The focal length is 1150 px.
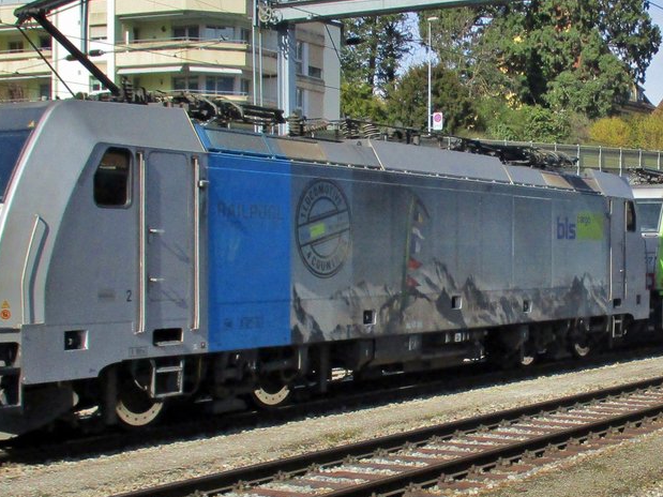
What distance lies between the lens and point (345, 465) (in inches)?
429

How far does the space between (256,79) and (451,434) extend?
25.4ft

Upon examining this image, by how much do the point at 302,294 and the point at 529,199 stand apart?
5.78 metres

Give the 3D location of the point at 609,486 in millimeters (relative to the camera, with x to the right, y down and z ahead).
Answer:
(2464, 2109, 10128)

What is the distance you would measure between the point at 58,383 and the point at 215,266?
227cm

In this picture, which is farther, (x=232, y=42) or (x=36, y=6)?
(x=232, y=42)

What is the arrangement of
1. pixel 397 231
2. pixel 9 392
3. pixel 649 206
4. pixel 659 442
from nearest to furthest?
pixel 9 392 → pixel 659 442 → pixel 397 231 → pixel 649 206

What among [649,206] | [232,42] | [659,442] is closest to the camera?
[659,442]

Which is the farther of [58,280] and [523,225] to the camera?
[523,225]

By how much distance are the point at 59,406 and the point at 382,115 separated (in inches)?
2152

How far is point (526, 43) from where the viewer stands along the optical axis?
6286cm

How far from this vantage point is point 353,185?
47.4ft

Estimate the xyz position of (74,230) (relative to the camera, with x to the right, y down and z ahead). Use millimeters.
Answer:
(-2400, -165, 10845)

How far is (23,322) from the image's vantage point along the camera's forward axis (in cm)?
1031

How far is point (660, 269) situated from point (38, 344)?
1555 centimetres

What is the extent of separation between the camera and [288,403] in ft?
50.4

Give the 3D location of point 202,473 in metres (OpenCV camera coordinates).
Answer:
(-1.16, 2.04, 10.45)

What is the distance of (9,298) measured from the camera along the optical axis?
10.3 meters

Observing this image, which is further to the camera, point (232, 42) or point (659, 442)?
point (232, 42)

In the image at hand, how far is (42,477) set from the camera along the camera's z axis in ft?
33.9

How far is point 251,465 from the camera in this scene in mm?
10466

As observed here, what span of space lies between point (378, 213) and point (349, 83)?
61.0 metres

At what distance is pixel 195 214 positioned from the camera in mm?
12148
